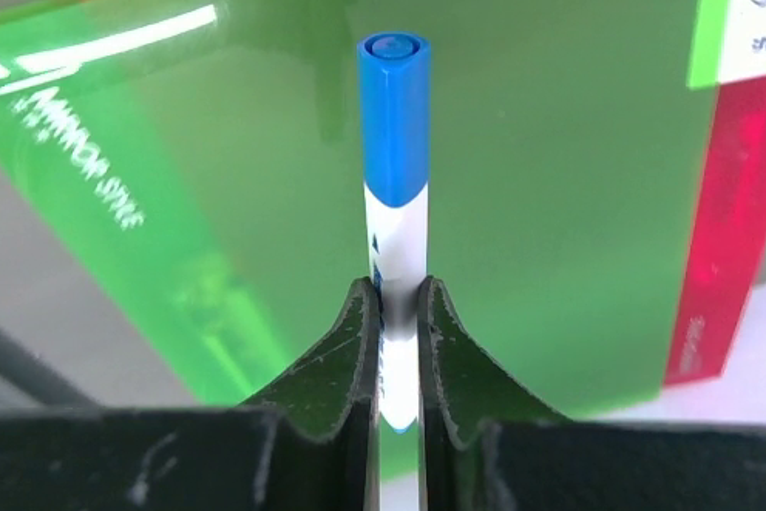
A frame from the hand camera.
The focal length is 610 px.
> wondering how long the blue cap is
Maybe 32 millimeters.
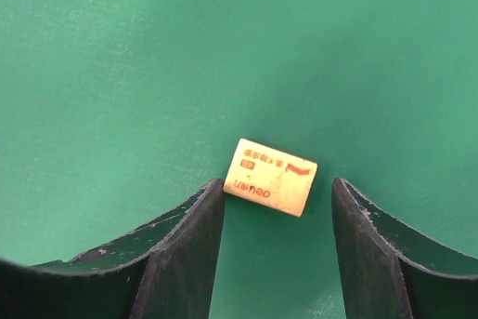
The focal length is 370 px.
> wondering how long the tan eraser is
Maybe 32 millimeters.
